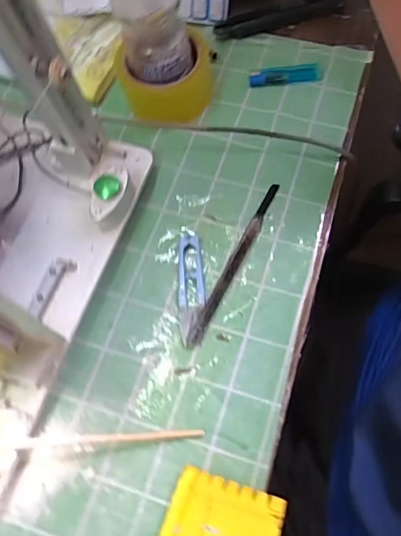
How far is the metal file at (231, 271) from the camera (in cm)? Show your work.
Opposite edges: (275, 183), (186, 348)
Actual span ≈ 17.2 cm
Apparent span = √((275 - 186)² + (348 - 183)²) = 187 px
Focal length ≈ 460 px
Depth = focal length × actual span / apparent span = 460 × 17.2 / 187 = 42.3 cm
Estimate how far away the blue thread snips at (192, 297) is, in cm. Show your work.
Opposite edges: (192, 232), (191, 348)
Actual span ≈ 10.6 cm
Apparent span = √((192 - 191)² + (348 - 232)²) = 116 px
Depth = focal length × actual span / apparent span = 460 × 10.6 / 116 = 42.0 cm
